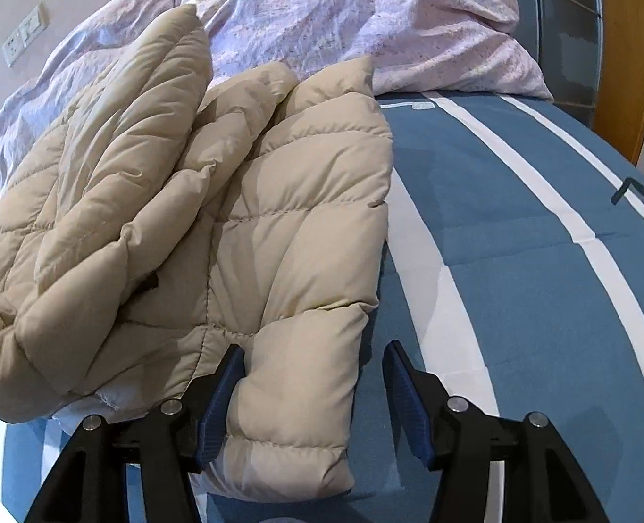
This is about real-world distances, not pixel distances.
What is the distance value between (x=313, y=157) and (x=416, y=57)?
0.323 m

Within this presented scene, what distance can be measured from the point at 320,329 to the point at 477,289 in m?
0.096

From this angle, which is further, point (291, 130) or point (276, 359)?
point (291, 130)

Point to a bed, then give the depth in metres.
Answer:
(529, 300), 0.127 metres

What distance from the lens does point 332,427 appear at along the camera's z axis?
3.07 inches

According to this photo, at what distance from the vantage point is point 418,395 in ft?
0.253

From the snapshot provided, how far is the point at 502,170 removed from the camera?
20.5 cm

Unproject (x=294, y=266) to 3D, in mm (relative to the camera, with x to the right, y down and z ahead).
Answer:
(-10, 2, 107)

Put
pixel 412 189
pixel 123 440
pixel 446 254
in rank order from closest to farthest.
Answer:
1. pixel 123 440
2. pixel 446 254
3. pixel 412 189

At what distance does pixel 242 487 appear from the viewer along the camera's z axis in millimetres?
69

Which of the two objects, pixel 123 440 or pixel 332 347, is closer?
pixel 123 440

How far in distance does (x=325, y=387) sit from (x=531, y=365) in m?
0.101

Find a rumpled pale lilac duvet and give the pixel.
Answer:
(363, 21)

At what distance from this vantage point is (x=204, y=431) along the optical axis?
0.063m

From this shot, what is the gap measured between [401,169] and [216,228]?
161 millimetres

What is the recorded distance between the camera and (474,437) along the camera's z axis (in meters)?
0.056

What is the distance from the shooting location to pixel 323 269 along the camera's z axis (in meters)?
0.101

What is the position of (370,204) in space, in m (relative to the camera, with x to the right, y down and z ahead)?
(0.019, -0.022, 0.111)

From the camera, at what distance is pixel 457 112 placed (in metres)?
0.296
